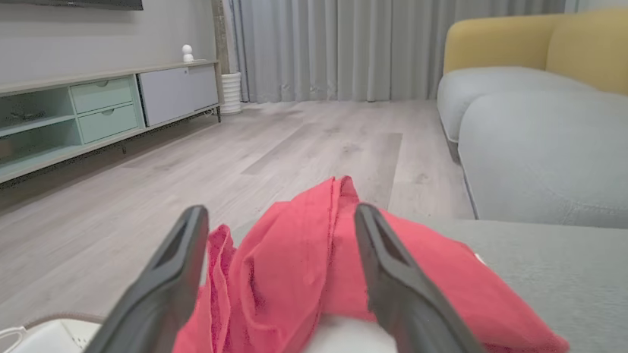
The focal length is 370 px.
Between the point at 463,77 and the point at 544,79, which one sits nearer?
the point at 544,79

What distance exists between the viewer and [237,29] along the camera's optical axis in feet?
12.557

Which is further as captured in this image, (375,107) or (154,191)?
(375,107)

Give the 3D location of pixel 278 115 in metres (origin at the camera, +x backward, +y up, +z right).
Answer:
(-3.200, 0.522, -0.310)

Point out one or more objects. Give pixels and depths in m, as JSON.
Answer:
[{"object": "TV cabinet", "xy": [43, 116], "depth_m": 1.674}, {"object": "garment", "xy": [286, 284], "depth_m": 0.219}]

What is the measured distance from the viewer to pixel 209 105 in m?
2.826

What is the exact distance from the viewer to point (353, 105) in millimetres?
3523

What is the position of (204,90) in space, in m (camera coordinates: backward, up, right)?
(-2.769, 0.652, -0.830)

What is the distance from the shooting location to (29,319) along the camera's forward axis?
33.01 inches

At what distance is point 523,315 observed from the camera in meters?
0.192

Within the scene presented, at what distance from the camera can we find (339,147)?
2171 mm

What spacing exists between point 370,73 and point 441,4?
807 millimetres

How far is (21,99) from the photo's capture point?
1.683 m

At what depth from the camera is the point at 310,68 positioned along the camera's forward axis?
3.793 metres

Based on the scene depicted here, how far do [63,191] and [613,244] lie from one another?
196.8cm

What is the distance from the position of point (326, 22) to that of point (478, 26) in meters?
1.494

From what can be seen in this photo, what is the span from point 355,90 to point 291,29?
2.884ft

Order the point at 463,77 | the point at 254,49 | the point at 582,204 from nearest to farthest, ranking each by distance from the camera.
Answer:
the point at 582,204 → the point at 463,77 → the point at 254,49
